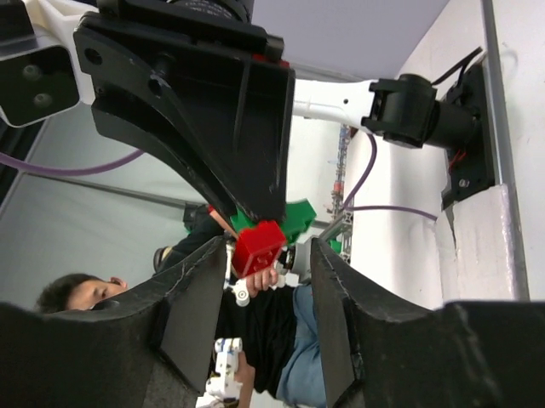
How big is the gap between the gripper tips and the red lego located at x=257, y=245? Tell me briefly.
Around 2.5 centimeters, I'd say.
